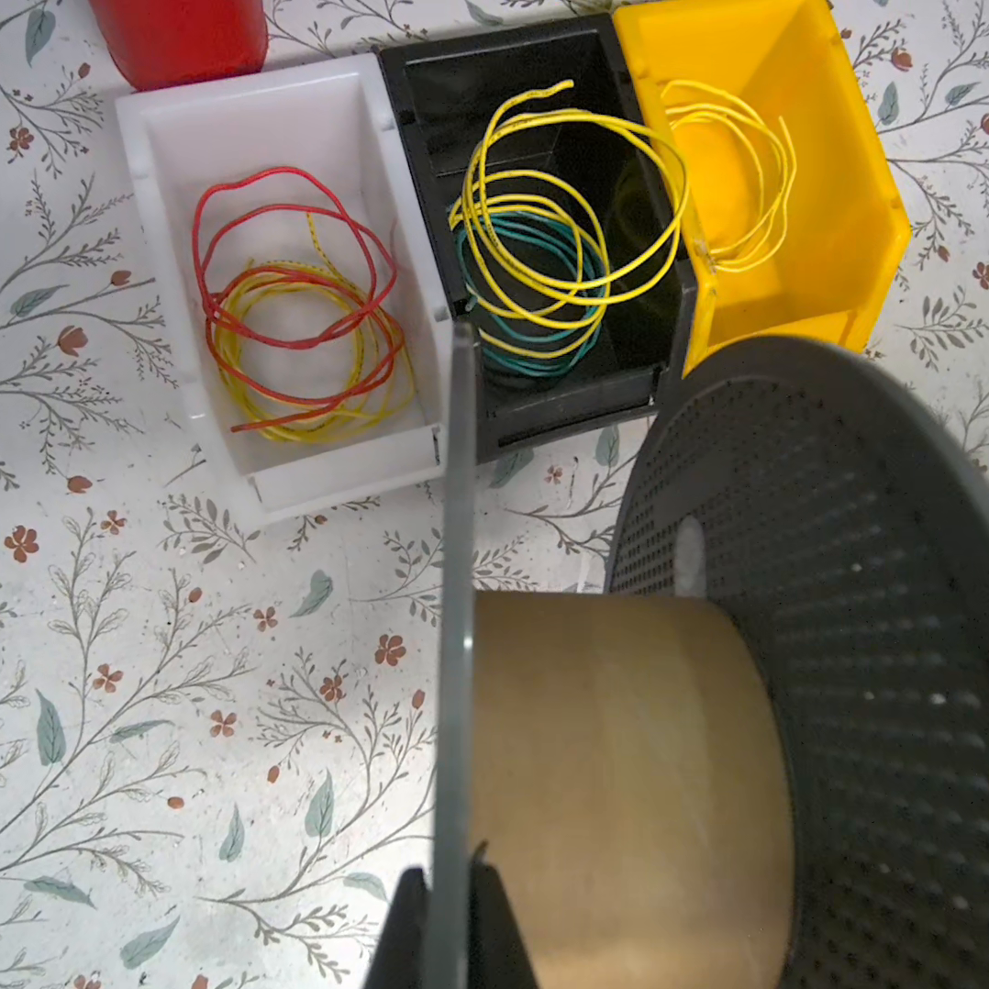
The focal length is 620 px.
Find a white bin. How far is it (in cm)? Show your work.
Position in the image: (307, 118)
Edges: (167, 317), (431, 256)
Apparent size = sqrt((431 - 167)^2 + (317 - 256)^2) = 271 px
Physical size: about 11.9 cm
Depth = focal length * physical size / apparent size = 620 * 11.9 / 271 = 27.2 cm
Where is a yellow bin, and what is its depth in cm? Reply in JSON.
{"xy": [766, 50], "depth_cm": 34.8}
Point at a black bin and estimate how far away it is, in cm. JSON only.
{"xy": [448, 80], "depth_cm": 29.9}
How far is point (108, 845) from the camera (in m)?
0.309
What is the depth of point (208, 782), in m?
0.318
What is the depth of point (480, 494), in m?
0.353
